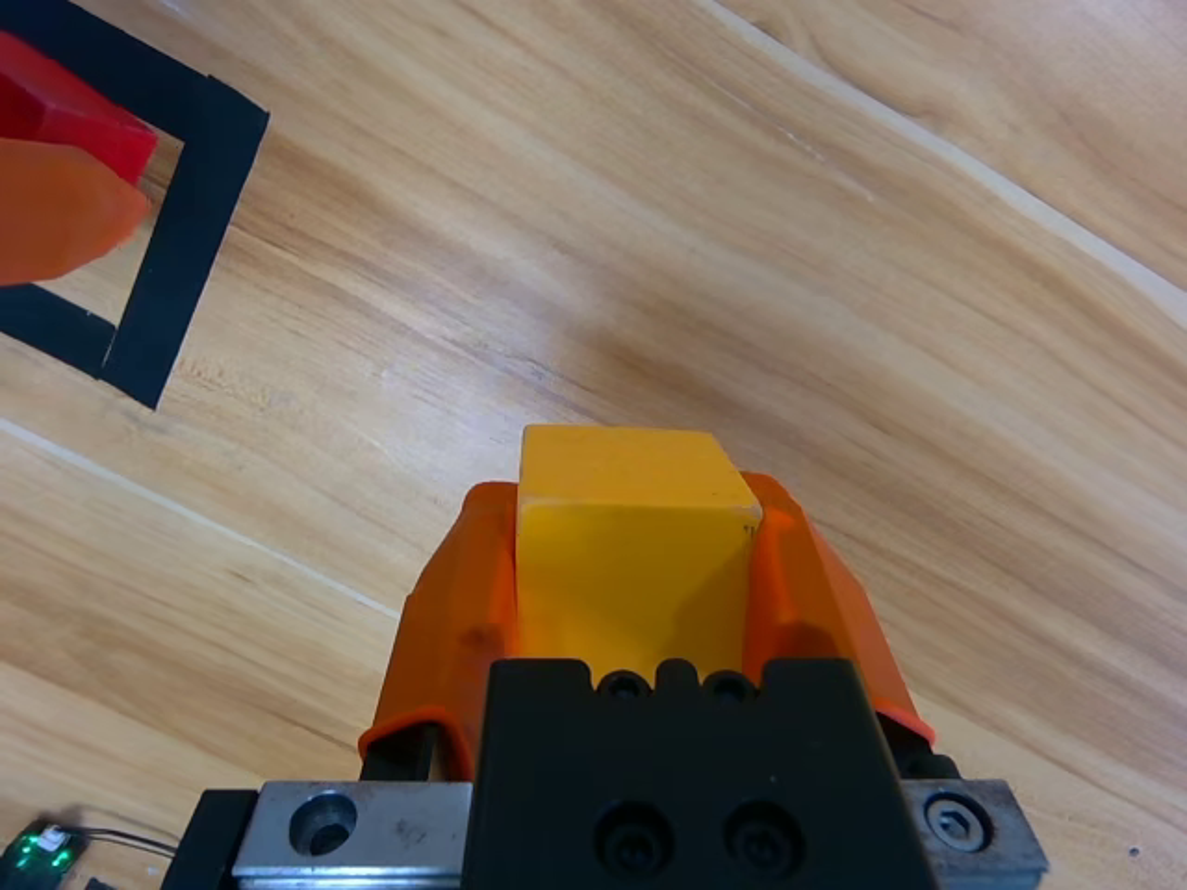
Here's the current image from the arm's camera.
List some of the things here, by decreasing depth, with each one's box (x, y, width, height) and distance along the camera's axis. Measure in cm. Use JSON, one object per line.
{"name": "black tape square", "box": [0, 0, 269, 408], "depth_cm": 21.3}
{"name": "red block", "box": [0, 32, 158, 153], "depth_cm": 15.5}

